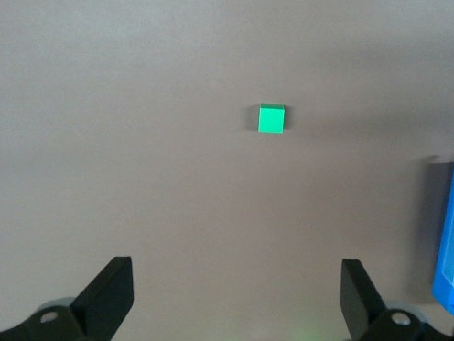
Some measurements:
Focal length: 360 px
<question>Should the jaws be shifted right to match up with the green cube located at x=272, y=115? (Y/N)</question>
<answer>Y</answer>
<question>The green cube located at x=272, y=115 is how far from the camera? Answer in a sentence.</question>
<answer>In camera coordinates, the green cube located at x=272, y=115 has a depth of 50.4 cm.</answer>
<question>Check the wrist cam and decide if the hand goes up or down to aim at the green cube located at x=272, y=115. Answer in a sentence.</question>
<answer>Going by the hand-eye camera, the hand must shift toward the green cube located at x=272, y=115 up.</answer>
